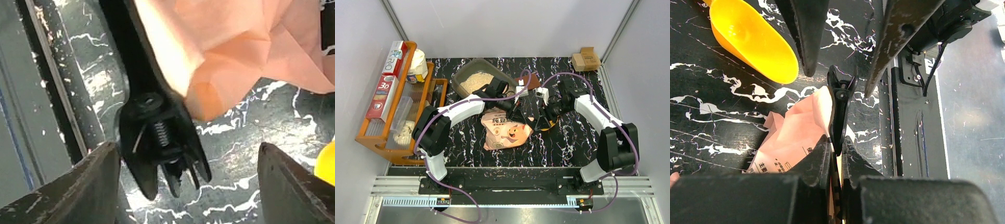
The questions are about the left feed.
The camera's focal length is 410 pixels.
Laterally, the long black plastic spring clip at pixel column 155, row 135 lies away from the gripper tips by 11 mm left.
